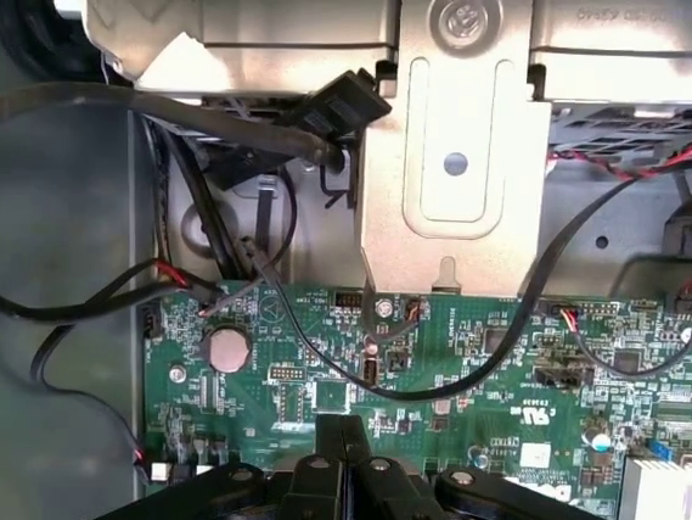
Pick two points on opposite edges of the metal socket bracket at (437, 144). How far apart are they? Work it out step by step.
Actual size ≈ 4.8 cm
Opposite edges: (365, 137), (545, 155)
Size in pixels = sqrt((545 - 365)^2 + (155 - 137)^2) = 181 px
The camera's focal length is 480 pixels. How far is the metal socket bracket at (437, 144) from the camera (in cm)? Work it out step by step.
Depth = focal length * actual size / size in pixels = 480 * 4.8 / 181 = 12.7 cm
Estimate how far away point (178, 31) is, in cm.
12.1
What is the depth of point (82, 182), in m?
0.173
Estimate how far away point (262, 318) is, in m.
0.222
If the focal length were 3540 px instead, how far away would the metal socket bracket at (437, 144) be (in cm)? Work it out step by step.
Depth = focal length * actual size / size in pixels = 3540 * 4.8 / 181 = 93.9 cm
